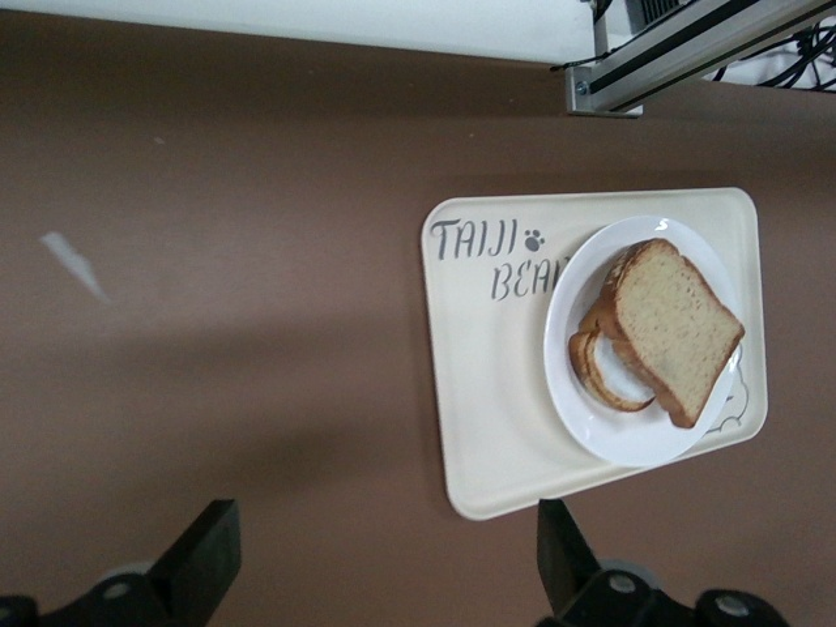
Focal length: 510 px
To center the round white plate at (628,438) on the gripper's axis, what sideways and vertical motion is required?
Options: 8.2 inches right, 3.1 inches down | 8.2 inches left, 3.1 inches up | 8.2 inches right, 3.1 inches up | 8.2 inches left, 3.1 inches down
8.2 inches right, 3.1 inches down
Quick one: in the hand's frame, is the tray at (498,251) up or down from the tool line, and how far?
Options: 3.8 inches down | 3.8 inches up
3.8 inches up
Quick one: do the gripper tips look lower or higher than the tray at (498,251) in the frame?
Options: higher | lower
lower
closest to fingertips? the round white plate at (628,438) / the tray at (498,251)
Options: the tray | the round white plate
the tray
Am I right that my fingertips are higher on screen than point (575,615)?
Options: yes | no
yes
